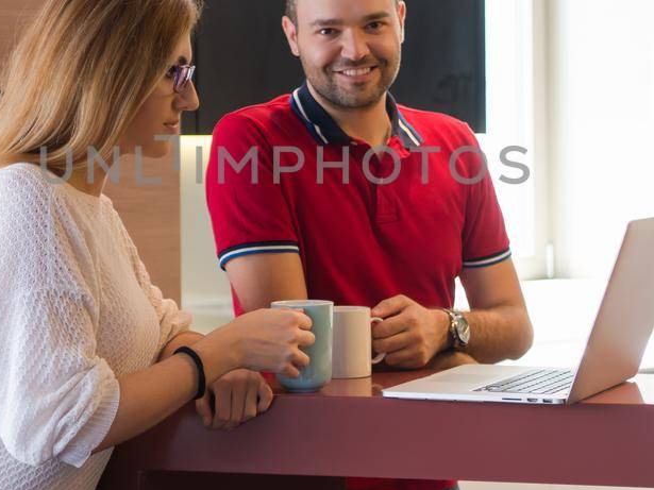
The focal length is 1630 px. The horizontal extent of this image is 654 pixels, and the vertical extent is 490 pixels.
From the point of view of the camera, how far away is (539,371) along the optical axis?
1.93 m

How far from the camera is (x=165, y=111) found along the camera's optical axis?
1.83 metres

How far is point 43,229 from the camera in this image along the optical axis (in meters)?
1.64

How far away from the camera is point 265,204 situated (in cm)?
224

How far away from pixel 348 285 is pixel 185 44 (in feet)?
2.00

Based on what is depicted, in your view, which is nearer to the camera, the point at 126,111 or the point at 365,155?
the point at 126,111

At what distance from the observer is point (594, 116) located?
230 inches

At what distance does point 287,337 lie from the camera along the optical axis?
179 centimetres

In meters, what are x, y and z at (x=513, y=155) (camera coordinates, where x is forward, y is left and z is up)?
(5.66, -0.65, 0.31)

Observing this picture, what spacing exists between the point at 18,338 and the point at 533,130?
4457 millimetres

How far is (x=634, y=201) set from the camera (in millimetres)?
5744

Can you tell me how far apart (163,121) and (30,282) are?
300mm

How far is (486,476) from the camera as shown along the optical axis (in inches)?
68.0

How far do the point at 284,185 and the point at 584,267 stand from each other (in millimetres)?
3763

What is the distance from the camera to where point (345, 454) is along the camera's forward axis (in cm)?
177

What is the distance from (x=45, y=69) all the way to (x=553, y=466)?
69cm

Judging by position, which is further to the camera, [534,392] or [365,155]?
[365,155]

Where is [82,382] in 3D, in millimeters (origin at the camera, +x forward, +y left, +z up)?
(1613, 242, -136)

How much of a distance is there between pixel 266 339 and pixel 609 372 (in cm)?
38

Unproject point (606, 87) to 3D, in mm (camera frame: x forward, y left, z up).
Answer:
(5806, -996, 562)
